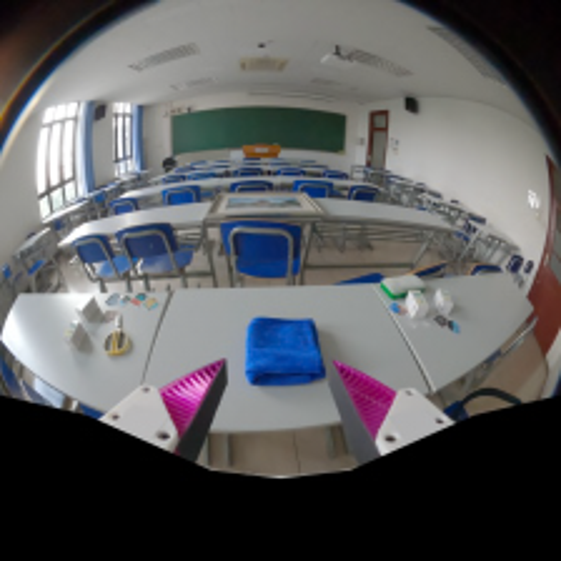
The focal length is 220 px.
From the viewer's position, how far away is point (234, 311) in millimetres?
543

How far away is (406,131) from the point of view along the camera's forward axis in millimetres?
3908

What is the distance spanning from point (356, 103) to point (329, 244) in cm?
666.9

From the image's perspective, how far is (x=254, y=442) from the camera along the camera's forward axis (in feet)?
2.902

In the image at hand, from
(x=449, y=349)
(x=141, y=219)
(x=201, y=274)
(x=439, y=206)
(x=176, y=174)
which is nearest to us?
(x=449, y=349)

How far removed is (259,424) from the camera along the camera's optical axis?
12.34 inches

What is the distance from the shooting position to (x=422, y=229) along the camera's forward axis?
1288 mm

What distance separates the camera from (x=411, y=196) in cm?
397.2

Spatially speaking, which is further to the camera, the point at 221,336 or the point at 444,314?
the point at 444,314

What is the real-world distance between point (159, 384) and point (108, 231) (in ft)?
3.845

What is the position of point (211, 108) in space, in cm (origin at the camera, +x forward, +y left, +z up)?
(483.6, 209.7, 517.4)

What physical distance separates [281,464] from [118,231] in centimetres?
150.3

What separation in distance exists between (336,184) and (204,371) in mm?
2376

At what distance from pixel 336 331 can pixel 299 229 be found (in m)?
0.595

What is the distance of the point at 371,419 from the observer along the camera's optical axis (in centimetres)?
8.0

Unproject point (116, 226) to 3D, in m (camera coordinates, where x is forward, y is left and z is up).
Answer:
(1.072, 1.050, 0.339)

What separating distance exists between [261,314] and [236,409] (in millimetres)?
252

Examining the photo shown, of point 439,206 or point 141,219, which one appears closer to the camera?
point 141,219

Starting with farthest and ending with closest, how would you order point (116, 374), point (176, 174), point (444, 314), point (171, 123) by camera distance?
point (171, 123)
point (176, 174)
point (444, 314)
point (116, 374)

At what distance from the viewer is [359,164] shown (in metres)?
6.561

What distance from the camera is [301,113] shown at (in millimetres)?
5465

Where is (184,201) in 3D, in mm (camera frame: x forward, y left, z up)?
(1890, 940, 760)
